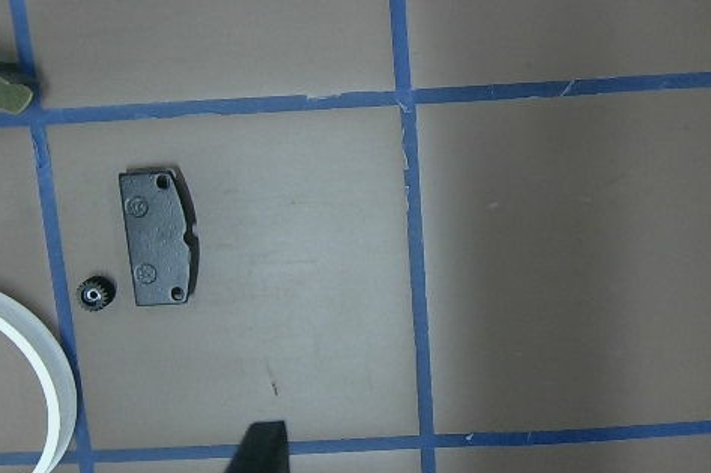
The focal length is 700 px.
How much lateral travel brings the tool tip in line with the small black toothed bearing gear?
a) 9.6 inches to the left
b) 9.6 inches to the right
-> a
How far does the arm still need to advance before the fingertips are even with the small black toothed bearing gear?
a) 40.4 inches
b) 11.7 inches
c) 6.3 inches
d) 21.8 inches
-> b
